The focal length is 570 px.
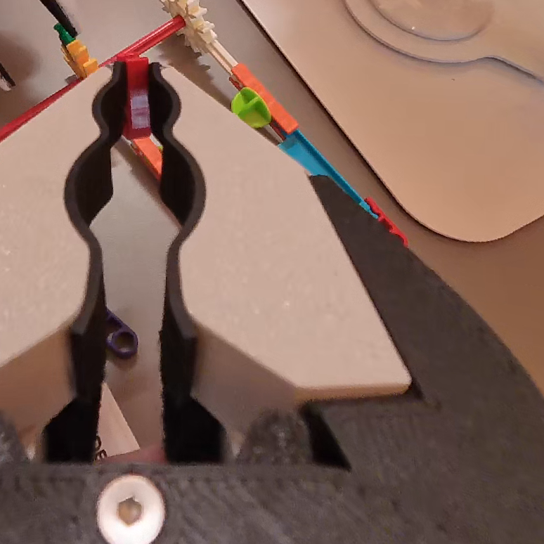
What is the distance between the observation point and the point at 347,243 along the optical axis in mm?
88

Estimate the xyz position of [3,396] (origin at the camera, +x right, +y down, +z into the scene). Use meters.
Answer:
(-0.031, 0.014, 0.065)

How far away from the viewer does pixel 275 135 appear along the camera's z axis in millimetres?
246

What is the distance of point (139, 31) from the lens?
0.25 m

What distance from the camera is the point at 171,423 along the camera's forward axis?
20.6 centimetres

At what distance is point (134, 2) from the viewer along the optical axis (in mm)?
257

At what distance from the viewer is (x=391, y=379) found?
0.07 m

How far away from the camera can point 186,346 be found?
77mm

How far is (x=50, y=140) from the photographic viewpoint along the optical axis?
9.3cm

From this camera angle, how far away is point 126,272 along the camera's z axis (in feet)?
0.71
